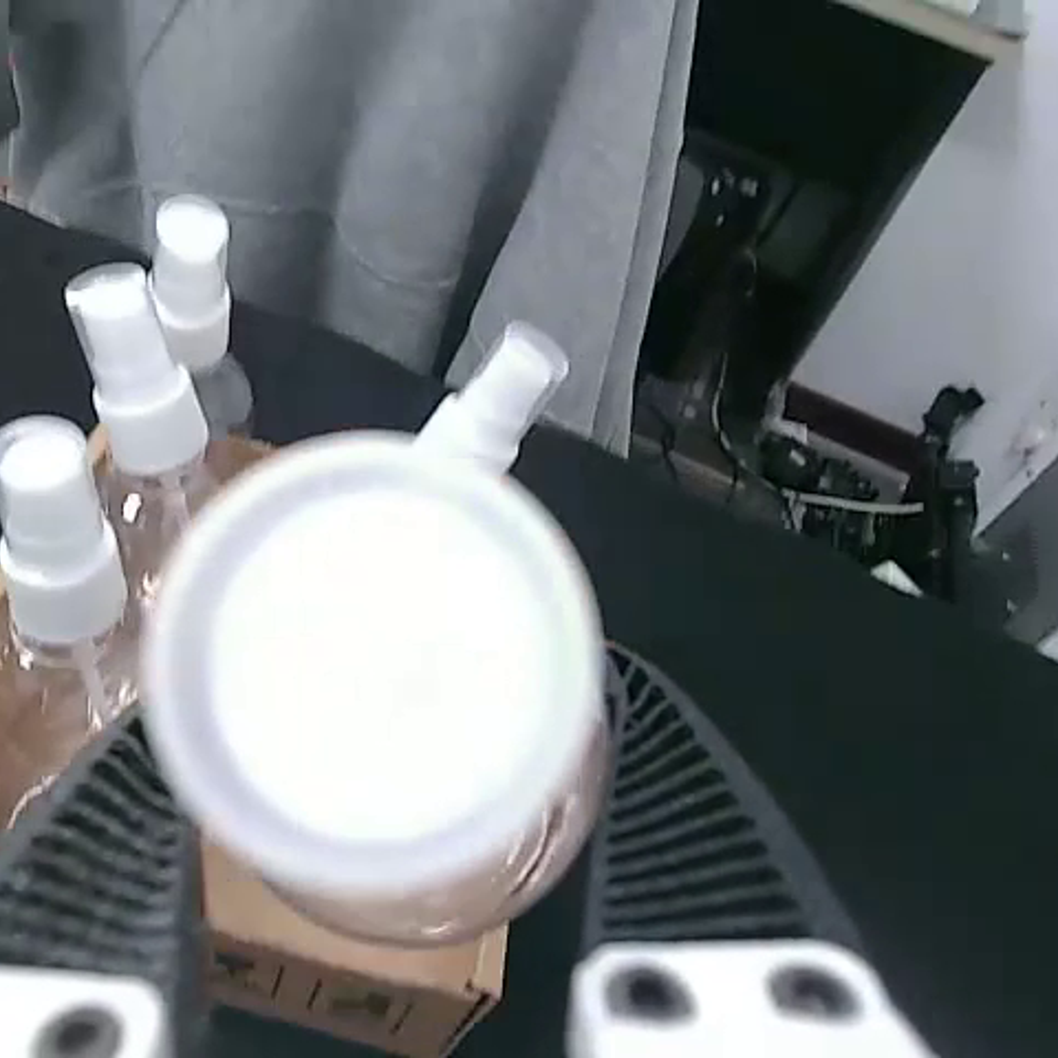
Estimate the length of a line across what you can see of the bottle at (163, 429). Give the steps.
Physical size ≈ 2.4 cm
Edge pixels: (109, 440), (205, 422)
Size in pixels = √((205 − 109)² + (440 − 422)²) = 98 px
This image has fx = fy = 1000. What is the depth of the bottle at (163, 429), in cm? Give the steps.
Distance from the camera = focal length × physical size ÷ size in pixels = 1000 × 2.4 ÷ 98 = 24.5 cm
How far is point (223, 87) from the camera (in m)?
0.65
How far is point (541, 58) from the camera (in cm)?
61.6
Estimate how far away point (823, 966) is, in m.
0.08
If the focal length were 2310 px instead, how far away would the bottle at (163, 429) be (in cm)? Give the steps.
Distance from the camera = focal length × physical size ÷ size in pixels = 2310 × 2.4 ÷ 98 = 56.6 cm
